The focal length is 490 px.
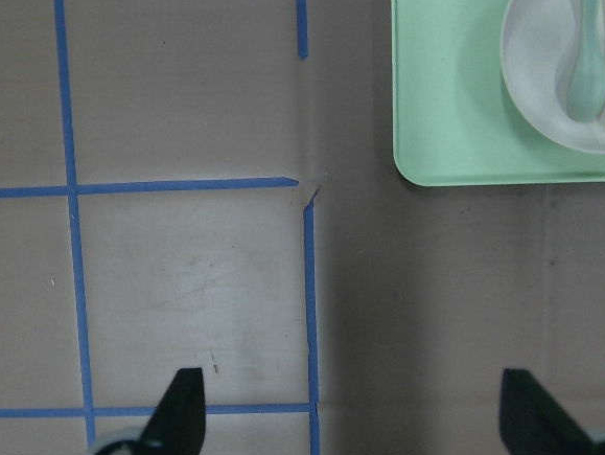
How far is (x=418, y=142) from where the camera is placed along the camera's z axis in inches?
19.23

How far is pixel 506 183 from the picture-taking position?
48.6 centimetres

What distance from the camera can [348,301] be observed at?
1.670 ft

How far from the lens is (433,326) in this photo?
0.51 meters

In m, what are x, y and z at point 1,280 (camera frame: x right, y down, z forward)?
(-0.319, 0.056, 0.520)

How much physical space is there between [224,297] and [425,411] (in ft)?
0.81

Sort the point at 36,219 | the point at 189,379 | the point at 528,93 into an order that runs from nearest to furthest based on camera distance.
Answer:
the point at 189,379, the point at 528,93, the point at 36,219

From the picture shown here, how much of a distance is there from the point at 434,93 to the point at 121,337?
1.344ft

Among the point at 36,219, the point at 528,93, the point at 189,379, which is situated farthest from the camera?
the point at 36,219

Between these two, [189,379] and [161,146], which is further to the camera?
[161,146]

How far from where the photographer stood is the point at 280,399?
523 mm

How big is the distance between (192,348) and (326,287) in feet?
0.51

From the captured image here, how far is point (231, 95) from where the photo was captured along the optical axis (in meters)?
0.49

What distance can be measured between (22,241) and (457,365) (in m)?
0.47

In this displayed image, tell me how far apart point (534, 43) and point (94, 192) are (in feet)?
1.53

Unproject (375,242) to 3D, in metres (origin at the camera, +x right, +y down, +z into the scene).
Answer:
(0.075, 0.015, 0.502)

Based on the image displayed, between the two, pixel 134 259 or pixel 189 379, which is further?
pixel 134 259

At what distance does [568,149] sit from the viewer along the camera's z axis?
19.07 inches

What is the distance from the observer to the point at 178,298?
514mm

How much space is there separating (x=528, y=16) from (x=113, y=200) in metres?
0.45

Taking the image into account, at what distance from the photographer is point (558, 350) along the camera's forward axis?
0.51m

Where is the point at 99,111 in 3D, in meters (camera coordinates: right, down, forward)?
(-0.206, -0.118, 0.498)

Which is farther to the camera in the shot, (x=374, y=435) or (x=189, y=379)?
(x=374, y=435)
